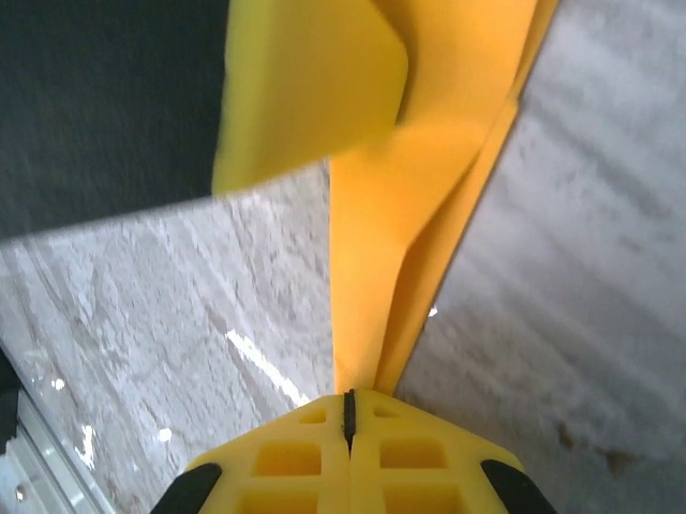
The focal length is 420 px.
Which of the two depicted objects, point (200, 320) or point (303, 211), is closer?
point (303, 211)

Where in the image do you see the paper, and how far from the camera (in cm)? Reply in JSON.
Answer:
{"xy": [429, 237], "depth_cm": 7.9}

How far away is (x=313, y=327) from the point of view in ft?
0.332

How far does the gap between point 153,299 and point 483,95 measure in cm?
12.1

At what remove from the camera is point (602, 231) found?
0.064m

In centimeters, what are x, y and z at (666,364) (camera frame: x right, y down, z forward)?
(4.8, 1.6, 6.2)

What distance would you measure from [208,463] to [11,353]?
0.250m

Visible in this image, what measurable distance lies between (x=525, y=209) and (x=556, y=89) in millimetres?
19

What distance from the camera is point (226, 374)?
124 millimetres

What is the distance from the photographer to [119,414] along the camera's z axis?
0.171 meters

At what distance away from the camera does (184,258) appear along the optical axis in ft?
0.418

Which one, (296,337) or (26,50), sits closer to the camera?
(26,50)

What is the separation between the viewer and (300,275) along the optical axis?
101 millimetres

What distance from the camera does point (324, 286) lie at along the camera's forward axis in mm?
98

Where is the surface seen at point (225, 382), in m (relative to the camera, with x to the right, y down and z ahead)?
(-0.036, 0.038, 0.125)

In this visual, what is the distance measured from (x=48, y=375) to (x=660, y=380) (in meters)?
0.252

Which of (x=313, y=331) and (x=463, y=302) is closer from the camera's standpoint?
(x=463, y=302)

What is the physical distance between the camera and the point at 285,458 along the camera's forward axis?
0.072 meters
